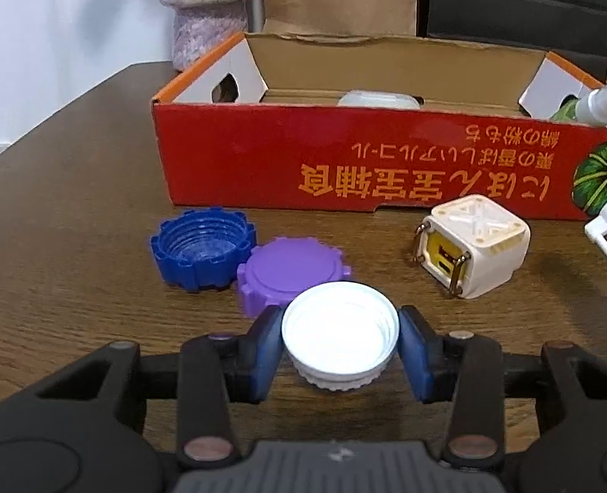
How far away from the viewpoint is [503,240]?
0.659ft

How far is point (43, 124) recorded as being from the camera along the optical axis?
438mm

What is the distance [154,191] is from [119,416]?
257 mm

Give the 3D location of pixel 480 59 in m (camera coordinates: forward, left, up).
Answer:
(0.414, -0.182, 0.192)

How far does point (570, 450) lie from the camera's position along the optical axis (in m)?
0.05

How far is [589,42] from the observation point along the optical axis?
45.2cm

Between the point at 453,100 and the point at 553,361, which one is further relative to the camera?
the point at 453,100

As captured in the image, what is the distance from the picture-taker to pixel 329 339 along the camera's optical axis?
0.471 feet

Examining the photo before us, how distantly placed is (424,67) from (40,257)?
1.285 feet

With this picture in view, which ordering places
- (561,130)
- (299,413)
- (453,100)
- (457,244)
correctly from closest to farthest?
(299,413) < (457,244) < (561,130) < (453,100)

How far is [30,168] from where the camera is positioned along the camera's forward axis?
0.35 metres

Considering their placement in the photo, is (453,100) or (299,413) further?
(453,100)

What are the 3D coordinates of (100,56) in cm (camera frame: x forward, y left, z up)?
(67.1, 35.5, 31.4)

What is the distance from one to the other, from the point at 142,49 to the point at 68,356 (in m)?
0.61

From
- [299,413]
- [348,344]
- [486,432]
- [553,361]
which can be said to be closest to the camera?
[486,432]

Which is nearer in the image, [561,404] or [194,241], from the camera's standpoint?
[561,404]

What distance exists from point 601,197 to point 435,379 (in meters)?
0.23

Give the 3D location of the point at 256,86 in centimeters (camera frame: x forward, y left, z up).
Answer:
(43.6, 4.9, 16.0)

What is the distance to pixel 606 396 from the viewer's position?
0.07 meters

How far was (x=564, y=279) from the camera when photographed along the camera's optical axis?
223 mm

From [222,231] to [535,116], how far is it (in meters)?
0.34

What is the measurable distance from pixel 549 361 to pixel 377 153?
0.18m

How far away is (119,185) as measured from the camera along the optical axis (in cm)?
32.0
